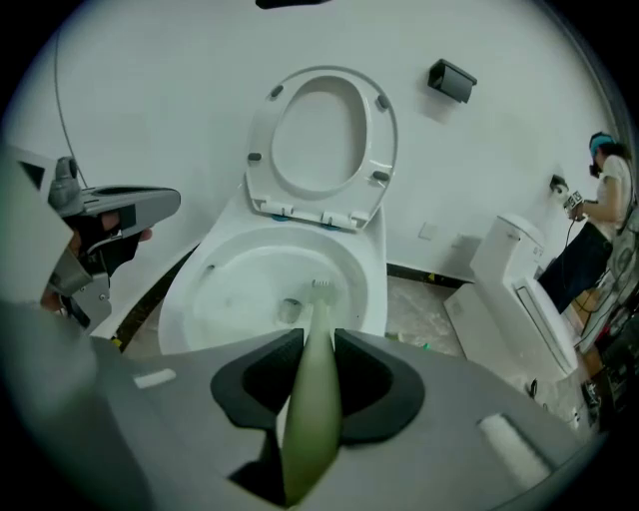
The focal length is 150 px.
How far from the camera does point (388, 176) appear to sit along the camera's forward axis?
300 millimetres

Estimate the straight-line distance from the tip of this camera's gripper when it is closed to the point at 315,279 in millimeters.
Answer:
251

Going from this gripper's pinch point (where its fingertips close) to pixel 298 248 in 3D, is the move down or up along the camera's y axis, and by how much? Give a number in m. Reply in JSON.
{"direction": "up", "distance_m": 0.073}

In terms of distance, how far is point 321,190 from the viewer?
34.0 cm

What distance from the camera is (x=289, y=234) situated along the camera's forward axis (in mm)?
385

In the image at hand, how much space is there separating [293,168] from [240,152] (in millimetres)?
509

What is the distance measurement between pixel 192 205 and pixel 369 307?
2.991 feet

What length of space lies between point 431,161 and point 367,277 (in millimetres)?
655

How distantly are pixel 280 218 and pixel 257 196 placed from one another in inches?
3.36

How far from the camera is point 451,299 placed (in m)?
0.721

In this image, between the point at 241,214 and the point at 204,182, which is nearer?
the point at 241,214

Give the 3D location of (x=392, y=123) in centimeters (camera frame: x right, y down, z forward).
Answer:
(16.7, -30.0, 25.6)

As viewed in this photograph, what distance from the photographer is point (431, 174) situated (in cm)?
53.9

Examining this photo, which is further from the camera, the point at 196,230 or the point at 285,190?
the point at 196,230

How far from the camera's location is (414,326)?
63.7 cm

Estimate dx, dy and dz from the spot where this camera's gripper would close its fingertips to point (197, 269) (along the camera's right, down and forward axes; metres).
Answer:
(-0.208, -0.027, 0.117)

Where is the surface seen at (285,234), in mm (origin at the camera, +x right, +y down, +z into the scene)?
(-89, -55, 384)

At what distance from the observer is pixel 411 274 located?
2.797 ft

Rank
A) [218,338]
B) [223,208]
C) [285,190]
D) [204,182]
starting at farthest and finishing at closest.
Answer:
1. [223,208]
2. [204,182]
3. [285,190]
4. [218,338]

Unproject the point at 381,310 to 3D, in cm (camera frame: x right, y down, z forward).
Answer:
(9.6, 8.5, 21.4)

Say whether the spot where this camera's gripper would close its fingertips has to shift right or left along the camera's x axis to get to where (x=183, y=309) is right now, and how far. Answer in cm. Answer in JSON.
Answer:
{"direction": "left", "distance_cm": 20.0}

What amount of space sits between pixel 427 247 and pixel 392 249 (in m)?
0.209

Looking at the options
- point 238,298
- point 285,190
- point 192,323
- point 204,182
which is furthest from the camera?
point 204,182

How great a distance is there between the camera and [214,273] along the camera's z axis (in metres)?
0.290

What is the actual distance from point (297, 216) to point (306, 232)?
0.158 feet

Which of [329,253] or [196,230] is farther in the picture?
[196,230]

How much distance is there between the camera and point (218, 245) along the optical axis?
0.281 metres
